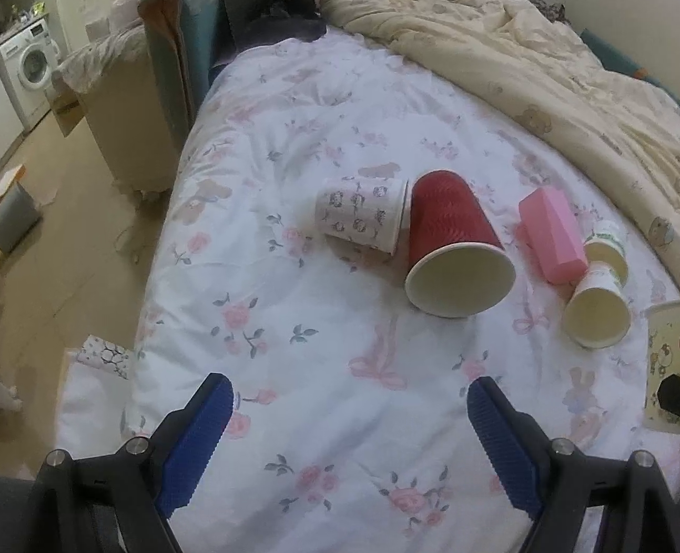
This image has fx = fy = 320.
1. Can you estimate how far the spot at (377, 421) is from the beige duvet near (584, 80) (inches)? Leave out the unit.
39.4
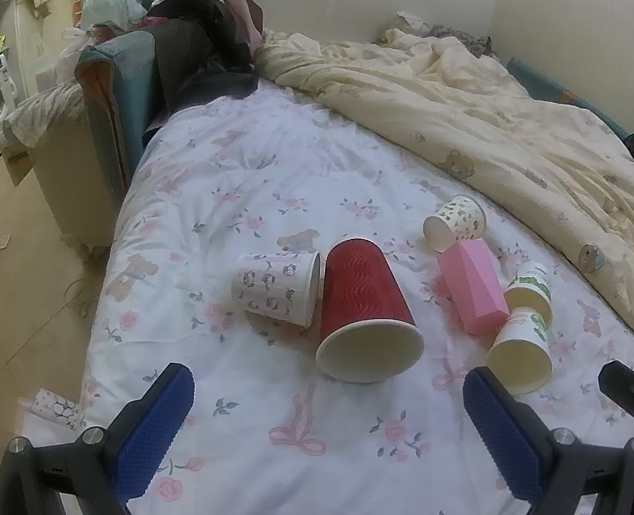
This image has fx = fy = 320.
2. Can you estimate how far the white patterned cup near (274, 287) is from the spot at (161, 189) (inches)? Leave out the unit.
9.6
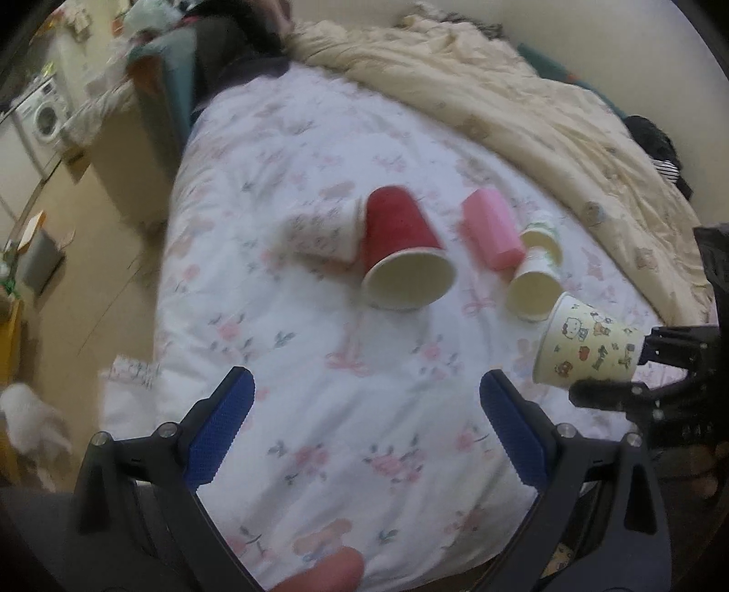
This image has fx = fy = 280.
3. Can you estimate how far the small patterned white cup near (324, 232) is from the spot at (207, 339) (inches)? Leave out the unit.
5.8
